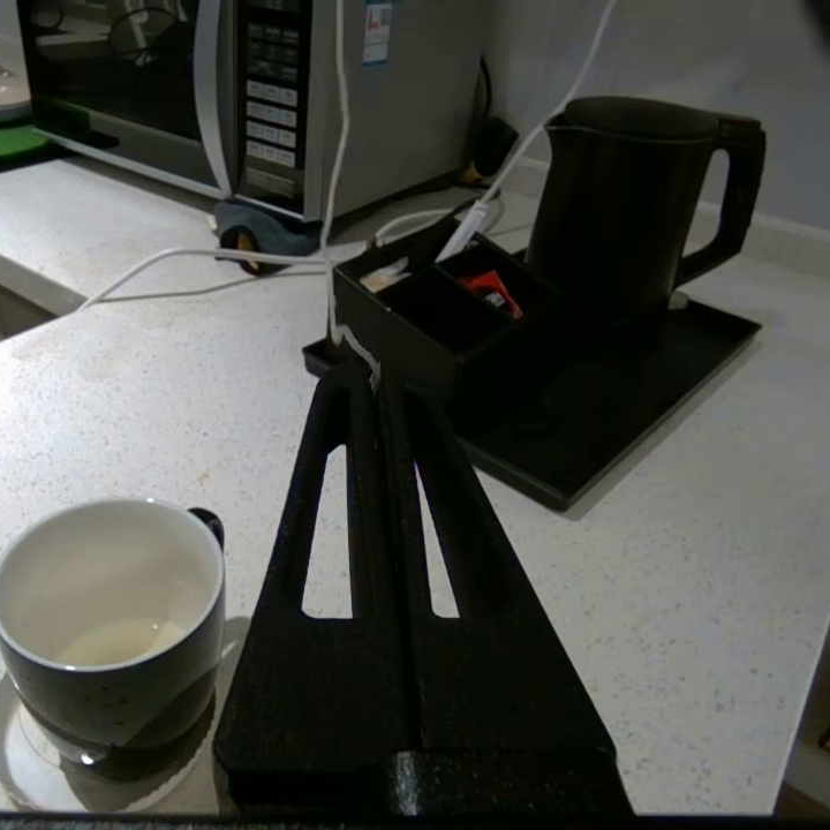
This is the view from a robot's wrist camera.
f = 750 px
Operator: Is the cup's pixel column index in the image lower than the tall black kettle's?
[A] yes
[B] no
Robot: A
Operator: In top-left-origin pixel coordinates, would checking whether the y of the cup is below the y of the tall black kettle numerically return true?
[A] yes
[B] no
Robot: B
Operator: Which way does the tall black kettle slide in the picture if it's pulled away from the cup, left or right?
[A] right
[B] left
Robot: A
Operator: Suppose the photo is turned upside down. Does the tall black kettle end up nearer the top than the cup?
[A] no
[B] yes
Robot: A
